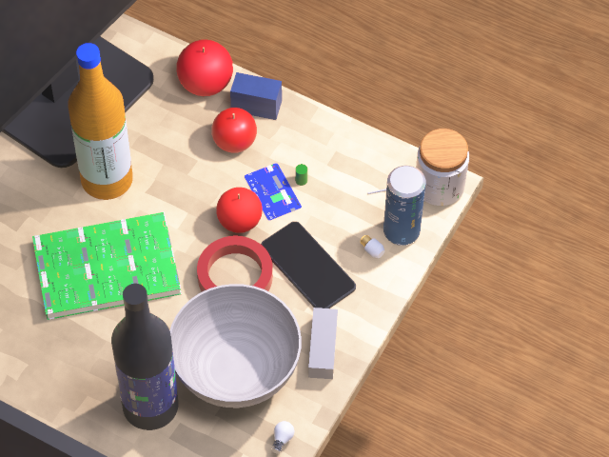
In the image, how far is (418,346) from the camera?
341.3 centimetres

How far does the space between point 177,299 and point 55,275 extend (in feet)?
0.57

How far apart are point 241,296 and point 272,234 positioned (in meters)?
0.14

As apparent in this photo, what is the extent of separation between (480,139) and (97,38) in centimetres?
104.5

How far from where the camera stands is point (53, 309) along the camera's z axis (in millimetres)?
2593

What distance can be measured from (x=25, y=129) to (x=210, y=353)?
1.529 ft

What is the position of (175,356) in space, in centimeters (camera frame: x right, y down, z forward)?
(-17.3, 17.2, 251.7)

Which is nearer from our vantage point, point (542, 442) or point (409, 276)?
point (409, 276)

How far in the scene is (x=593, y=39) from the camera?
12.420ft

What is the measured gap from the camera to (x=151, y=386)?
2.41 metres

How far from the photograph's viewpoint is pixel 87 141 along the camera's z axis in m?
2.59

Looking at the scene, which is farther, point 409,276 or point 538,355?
point 538,355

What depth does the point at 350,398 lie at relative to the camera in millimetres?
2548

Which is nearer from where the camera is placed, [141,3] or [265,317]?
[265,317]

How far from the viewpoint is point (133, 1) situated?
279.9 cm

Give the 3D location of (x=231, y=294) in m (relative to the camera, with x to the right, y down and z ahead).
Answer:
(-0.099, 0.090, 2.558)

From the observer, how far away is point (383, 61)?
147.76 inches
